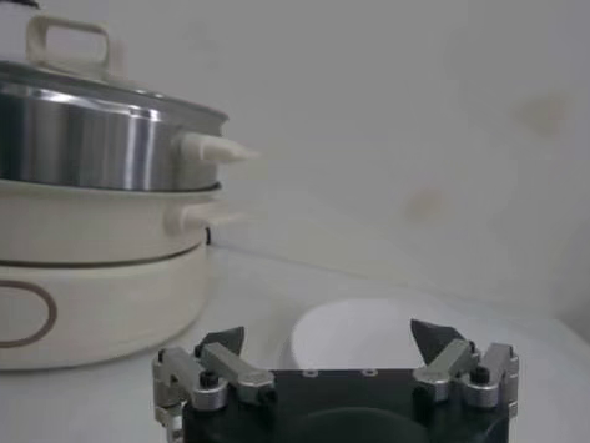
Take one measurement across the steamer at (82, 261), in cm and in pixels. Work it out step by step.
Actual size ≈ 21.7 cm
Edge pixels: (82, 77), (82, 365)
Apparent size = 365 - 77 = 288 px
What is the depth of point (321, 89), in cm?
69.2
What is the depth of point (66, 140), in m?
0.279
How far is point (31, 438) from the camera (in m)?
0.260
